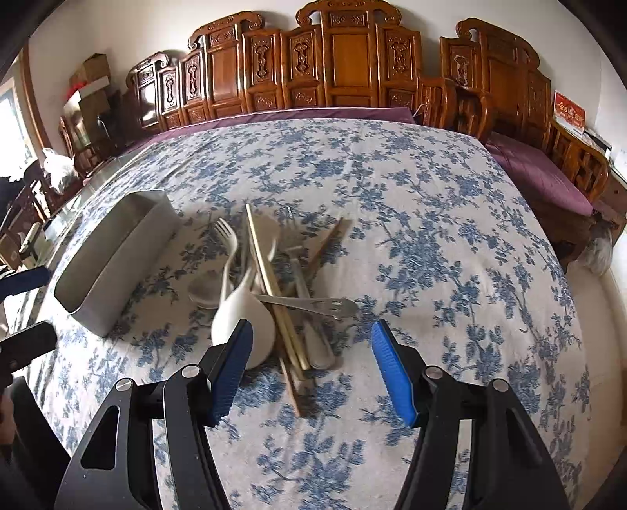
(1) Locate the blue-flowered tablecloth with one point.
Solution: (431, 235)
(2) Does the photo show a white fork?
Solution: Yep.
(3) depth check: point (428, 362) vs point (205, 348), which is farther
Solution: Point (205, 348).
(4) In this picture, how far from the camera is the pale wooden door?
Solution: No pale wooden door in this image.
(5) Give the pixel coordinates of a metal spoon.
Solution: (204, 292)
